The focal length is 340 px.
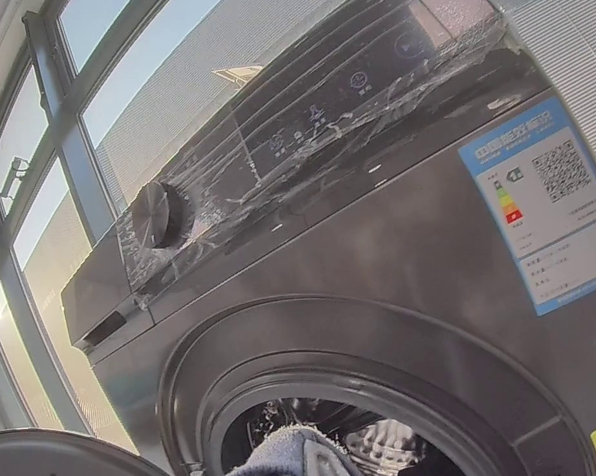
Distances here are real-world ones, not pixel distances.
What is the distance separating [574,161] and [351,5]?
0.172m

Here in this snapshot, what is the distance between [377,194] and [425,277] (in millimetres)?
60

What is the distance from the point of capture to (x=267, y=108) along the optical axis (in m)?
0.239

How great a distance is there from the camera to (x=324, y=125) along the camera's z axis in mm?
214

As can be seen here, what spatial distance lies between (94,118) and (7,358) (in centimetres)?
266.8

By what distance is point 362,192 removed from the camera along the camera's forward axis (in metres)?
0.214

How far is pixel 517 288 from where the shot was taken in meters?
0.178

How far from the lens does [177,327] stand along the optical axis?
1.021 ft

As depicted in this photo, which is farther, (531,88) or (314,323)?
(314,323)

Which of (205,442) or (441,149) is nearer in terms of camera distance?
(441,149)

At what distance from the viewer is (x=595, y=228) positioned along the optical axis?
0.154m

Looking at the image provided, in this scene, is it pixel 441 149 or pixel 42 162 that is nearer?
pixel 441 149

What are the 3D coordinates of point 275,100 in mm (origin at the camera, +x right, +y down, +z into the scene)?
(-16, -100, 236)

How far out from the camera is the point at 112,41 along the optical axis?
53.25 inches

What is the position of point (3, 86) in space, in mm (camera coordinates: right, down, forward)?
(-2187, -1192, 1901)

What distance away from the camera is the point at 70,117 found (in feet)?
4.978

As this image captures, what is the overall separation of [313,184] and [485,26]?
0.472 ft
